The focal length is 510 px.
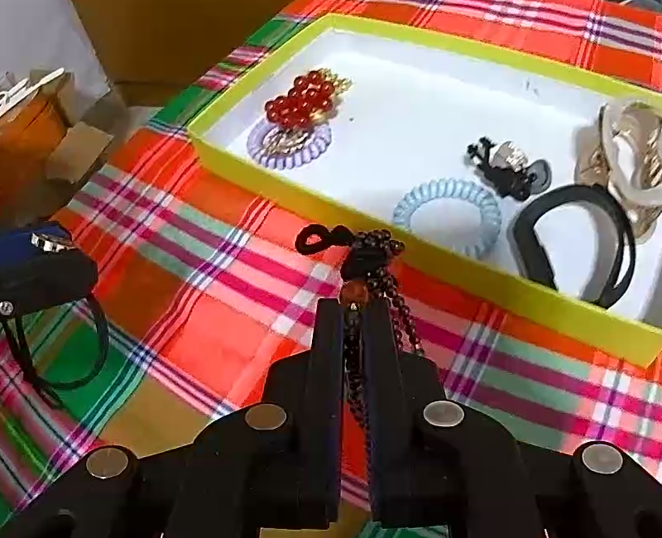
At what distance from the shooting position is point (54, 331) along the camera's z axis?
262 mm

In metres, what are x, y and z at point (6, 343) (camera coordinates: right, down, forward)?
(-0.194, 0.052, 0.261)

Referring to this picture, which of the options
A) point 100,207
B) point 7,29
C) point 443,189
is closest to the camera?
point 443,189

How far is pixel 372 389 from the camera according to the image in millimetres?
91

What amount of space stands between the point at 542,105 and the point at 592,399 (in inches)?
7.40

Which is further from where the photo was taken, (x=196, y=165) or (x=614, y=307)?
(x=196, y=165)

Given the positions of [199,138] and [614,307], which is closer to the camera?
[614,307]

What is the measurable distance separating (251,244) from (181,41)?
35.29 inches

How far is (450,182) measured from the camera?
270mm

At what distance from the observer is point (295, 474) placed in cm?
7.5

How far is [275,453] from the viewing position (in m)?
0.077

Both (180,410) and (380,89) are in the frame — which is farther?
(380,89)

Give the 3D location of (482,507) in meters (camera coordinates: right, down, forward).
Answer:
(0.020, 0.033, 0.061)

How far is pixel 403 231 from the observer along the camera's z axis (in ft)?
0.726

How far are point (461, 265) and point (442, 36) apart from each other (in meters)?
0.174

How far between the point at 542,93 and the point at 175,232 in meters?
0.240

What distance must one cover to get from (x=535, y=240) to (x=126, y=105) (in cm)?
128.6

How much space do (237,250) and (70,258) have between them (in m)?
0.118

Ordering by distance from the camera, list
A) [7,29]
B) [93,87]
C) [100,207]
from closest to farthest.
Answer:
[100,207], [7,29], [93,87]

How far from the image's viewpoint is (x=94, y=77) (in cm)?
114.6

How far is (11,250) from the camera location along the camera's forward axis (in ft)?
0.543

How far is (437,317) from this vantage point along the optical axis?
0.229m

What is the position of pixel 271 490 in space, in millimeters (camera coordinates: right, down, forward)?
(-9, 34, 72)
